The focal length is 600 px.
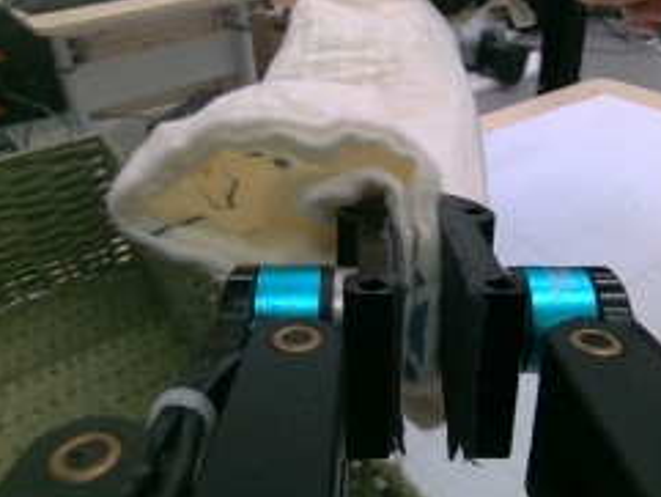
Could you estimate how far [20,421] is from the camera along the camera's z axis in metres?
0.36

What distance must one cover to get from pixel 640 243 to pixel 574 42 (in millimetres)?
1204

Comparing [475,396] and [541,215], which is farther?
[541,215]

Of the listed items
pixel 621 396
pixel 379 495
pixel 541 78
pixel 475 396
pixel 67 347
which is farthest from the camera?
pixel 541 78

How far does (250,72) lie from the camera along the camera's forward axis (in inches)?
81.39

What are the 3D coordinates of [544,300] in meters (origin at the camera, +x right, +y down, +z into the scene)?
(0.029, 0.007, 0.080)

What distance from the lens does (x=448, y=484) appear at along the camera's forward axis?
31.5 cm

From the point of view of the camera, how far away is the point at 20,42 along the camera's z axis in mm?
2454

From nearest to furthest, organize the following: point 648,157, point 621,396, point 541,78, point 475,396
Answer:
point 621,396 < point 475,396 < point 648,157 < point 541,78

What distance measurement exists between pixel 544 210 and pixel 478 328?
48.0 cm

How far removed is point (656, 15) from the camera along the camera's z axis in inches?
11.61

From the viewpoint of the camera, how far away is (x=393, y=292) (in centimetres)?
8.0

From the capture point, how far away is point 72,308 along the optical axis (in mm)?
447

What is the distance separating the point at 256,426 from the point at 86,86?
2004 millimetres

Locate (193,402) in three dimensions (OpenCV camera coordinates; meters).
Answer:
(-0.015, 0.017, 0.066)

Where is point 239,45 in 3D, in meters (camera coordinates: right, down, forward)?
(-0.309, -0.698, 2.019)

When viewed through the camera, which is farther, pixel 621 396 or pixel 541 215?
pixel 541 215

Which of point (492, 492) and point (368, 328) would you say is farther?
point (492, 492)

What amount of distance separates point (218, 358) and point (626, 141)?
65.6 cm

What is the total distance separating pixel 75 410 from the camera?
36.7 cm

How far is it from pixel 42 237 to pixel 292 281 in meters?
0.41

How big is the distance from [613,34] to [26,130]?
293.7cm

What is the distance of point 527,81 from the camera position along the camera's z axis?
99.91 inches
